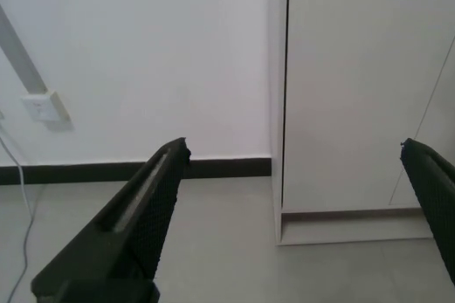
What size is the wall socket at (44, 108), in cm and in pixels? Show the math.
Real size: about 5.8 cm
Opposite edges: (42, 94), (47, 121)
Size in pixels = sqrt((47 - 42)^2 + (121 - 94)^2) = 27 px
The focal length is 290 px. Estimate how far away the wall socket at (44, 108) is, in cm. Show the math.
Distance from the camera = focal length * real size / size in pixels = 290 * 5.8 / 27 = 62.3 cm
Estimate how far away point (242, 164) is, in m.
0.720
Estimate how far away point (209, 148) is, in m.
0.694
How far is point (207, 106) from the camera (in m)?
0.628
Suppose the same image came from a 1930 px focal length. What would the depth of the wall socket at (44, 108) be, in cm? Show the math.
Distance from the camera = focal length * real size / size in pixels = 1930 * 5.8 / 27 = 414.6 cm
